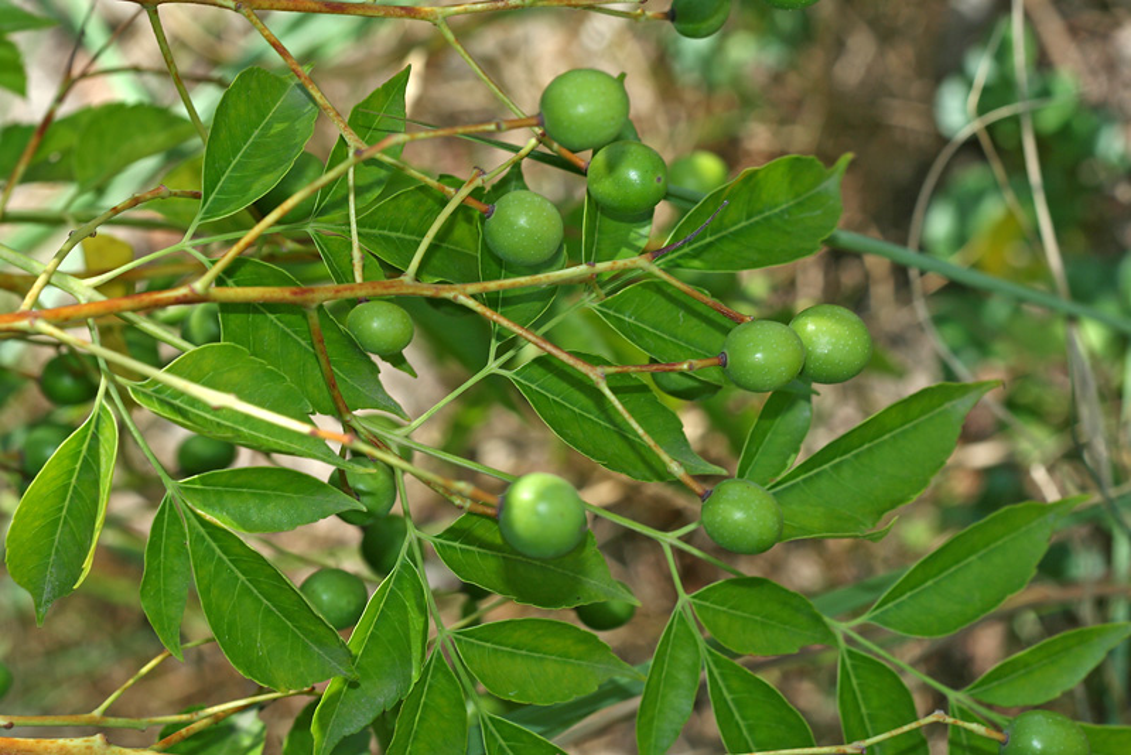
How do the spot at pixel <65, 130> and the shaded leaf near <875, 464> compare, which is closer to the camera?
Going with the shaded leaf near <875, 464>.

I'd like the distance from the camera to the cluster of green berries near <798, 349>. Use m.
The cluster of green berries near <798, 349> sits about 0.233 m away.

Measure the straight-line distance from the cluster of green berries near <798, 349> to the round green fruit near <584, 109>. Use m.
The distance is about 0.051 m.

